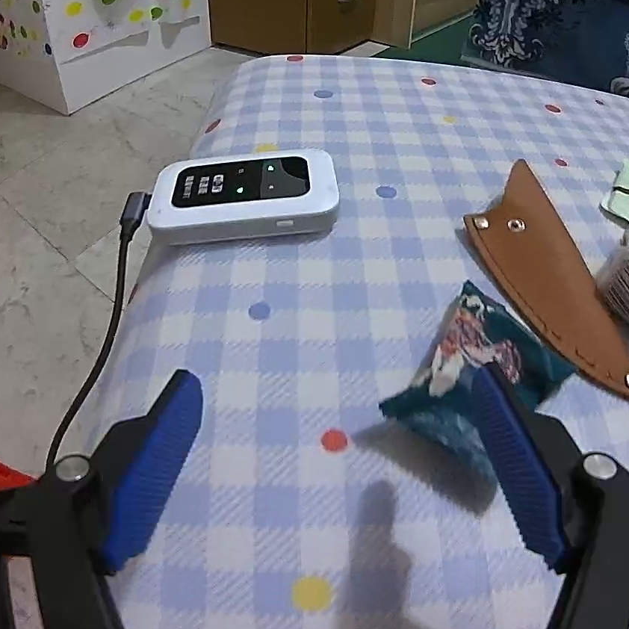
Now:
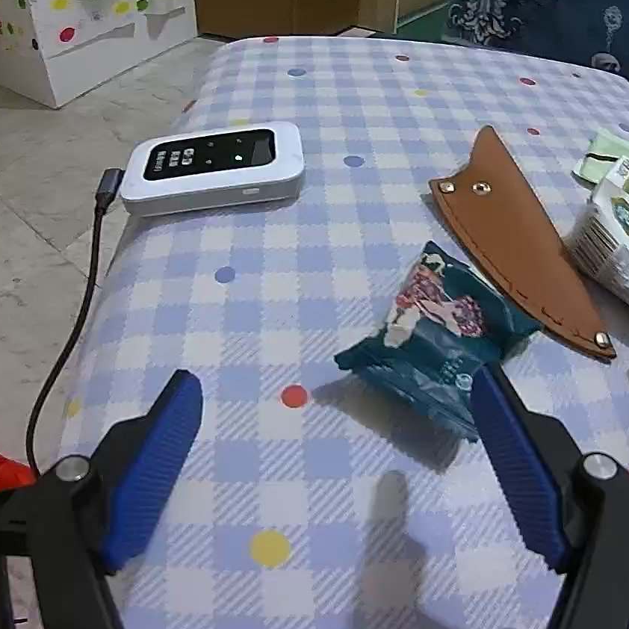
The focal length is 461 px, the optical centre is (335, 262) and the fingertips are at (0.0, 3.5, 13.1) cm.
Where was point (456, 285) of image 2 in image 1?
[496, 329]
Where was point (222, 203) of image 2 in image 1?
[254, 234]
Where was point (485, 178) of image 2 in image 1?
[520, 215]
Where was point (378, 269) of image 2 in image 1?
[414, 309]
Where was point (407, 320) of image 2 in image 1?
[451, 367]
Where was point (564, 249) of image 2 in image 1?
[597, 290]
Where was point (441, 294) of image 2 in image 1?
[482, 339]
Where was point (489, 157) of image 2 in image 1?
[523, 192]
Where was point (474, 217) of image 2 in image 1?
[509, 256]
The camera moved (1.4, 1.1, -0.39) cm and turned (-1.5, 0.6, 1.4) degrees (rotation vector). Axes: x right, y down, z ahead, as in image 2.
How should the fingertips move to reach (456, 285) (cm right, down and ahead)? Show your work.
In image 1: (496, 329)
Lens distortion: too large to triangulate
Depth by eye ≈ 17.3 cm
Right of the camera = (x - centre x) · depth / focal length = (456 - 335) · 17.3 / 461 = 4.5 cm
Down from the camera = (y - centre y) · depth / focal length = (285 - 262) · 17.3 / 461 = 0.9 cm
Offset = (right, down, depth) - fingertips = (4.5, 0.9, 17.3) - (0.0, 3.5, 13.1) = (4.5, -2.6, 4.2) cm
Between the fingers? no
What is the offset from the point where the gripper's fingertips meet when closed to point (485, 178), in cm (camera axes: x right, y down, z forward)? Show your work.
In image 1: (520, 215)
Lens distortion: too large to triangulate
Depth by eye ≈ 22.5 cm
Right of the camera ≈ 7.7 cm
Down from the camera ≈ -4.3 cm
Offset = (right, down, depth) - fingertips = (7.7, -4.3, 22.5) - (0.0, 3.5, 13.1) = (7.7, -7.8, 9.4) cm
Between the fingers? no
